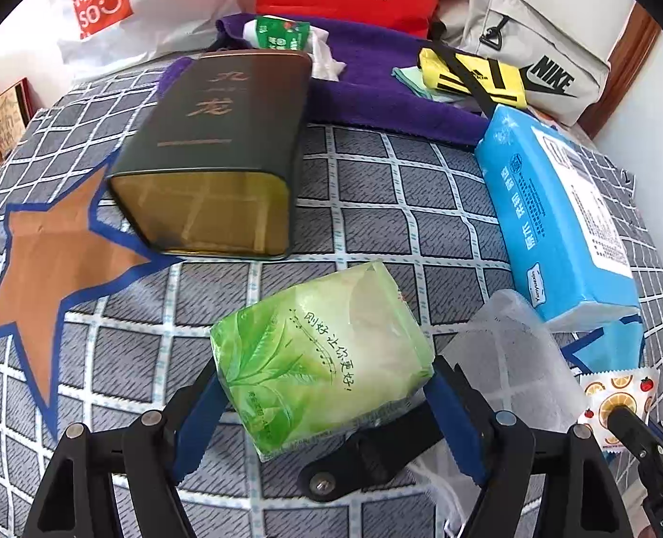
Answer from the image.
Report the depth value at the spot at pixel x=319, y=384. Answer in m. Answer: 0.095 metres
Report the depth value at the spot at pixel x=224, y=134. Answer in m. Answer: 0.097 metres
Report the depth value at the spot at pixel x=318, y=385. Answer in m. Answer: 0.095 metres
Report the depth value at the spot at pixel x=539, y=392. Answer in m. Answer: 0.127 metres
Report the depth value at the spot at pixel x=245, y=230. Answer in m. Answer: 0.123 metres
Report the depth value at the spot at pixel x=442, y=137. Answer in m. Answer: 0.205 metres
